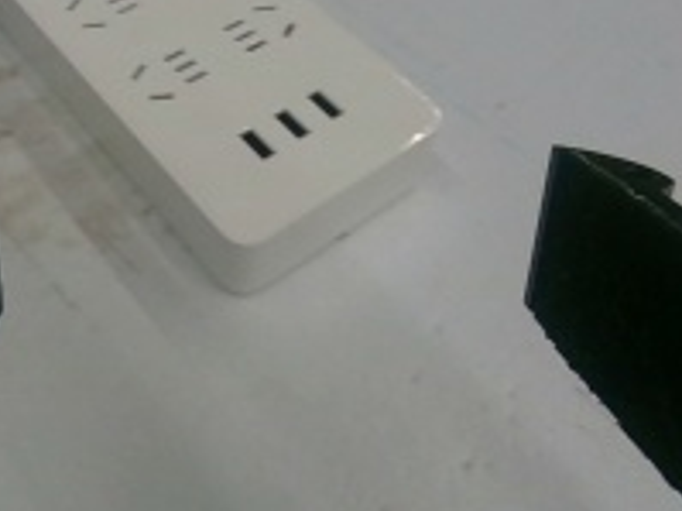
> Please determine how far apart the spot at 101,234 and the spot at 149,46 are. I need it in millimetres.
67 millimetres
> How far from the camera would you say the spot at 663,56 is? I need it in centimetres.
32.2 centimetres
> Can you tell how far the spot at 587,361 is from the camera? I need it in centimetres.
10.7 centimetres
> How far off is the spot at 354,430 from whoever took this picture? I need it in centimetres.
21.8 centimetres
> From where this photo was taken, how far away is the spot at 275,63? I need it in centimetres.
24.9 centimetres
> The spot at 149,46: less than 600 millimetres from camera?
yes
